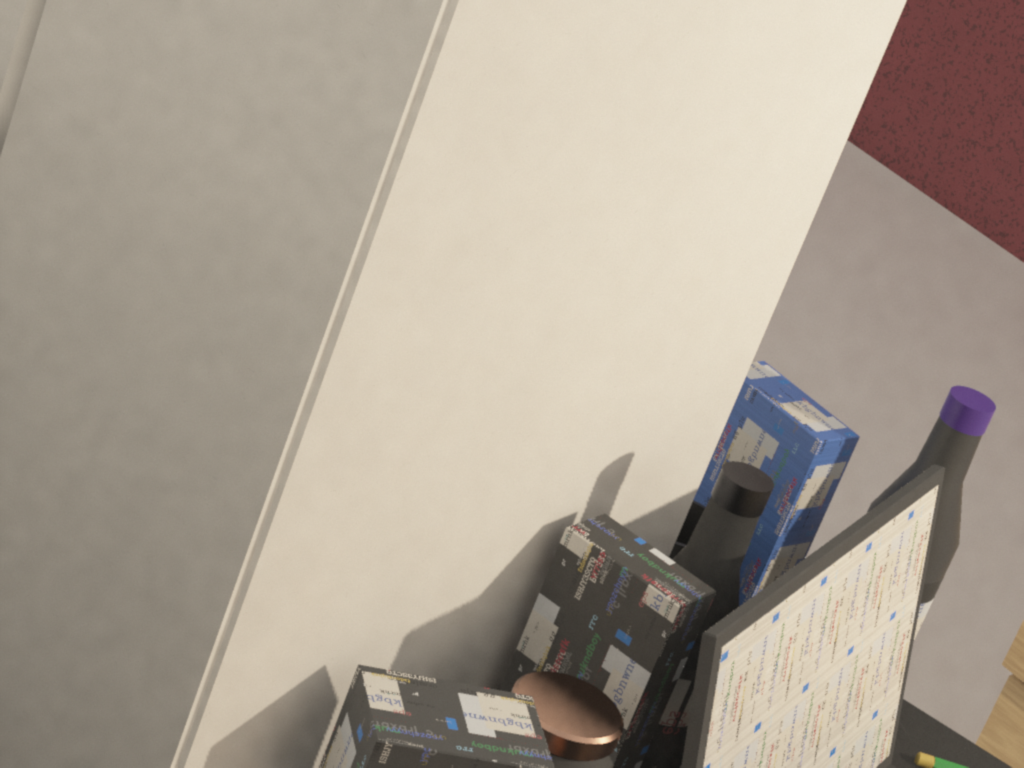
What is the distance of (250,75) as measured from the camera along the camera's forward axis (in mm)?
1351

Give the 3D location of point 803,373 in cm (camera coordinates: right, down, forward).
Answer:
(39.0, -1.4, 415.1)

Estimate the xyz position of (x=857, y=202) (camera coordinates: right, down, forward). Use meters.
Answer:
(0.533, -0.280, 4.785)

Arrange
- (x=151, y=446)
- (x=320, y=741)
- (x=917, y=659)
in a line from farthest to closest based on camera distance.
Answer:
1. (x=917, y=659)
2. (x=320, y=741)
3. (x=151, y=446)

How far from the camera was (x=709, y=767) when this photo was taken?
161.5 centimetres

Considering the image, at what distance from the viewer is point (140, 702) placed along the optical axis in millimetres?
1462

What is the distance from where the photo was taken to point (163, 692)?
4.766ft

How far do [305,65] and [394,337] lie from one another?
0.460 ft

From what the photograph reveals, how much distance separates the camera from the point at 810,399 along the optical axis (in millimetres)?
1938

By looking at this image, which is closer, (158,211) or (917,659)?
(158,211)

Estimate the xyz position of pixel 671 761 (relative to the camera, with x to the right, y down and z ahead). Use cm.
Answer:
(8.9, 21.2, 173.7)

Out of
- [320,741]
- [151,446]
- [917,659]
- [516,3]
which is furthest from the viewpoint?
[917,659]

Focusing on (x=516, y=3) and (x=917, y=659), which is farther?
(x=917, y=659)

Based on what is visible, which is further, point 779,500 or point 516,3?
point 779,500

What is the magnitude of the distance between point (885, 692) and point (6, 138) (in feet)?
2.267

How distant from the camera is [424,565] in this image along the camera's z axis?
156.2 centimetres

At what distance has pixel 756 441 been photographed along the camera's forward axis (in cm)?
192.6

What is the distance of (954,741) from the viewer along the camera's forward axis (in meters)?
1.988

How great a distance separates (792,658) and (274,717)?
0.320 m

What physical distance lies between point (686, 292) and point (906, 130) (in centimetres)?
334.8

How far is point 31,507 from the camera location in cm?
147.7

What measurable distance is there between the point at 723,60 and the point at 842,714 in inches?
17.65

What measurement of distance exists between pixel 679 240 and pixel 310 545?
0.283m
